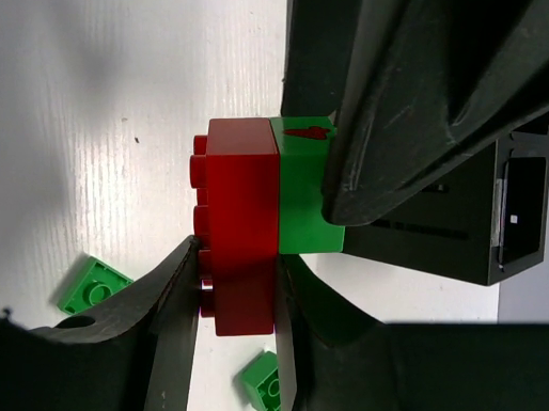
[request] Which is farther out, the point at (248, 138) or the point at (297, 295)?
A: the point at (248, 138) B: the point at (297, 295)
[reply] A
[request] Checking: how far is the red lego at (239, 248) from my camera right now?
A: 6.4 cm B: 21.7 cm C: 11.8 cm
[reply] C
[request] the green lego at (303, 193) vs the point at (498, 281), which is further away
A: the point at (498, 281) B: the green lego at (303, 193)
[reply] A
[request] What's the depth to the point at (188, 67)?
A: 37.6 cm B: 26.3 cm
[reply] B
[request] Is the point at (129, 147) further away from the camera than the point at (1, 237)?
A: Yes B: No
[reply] A
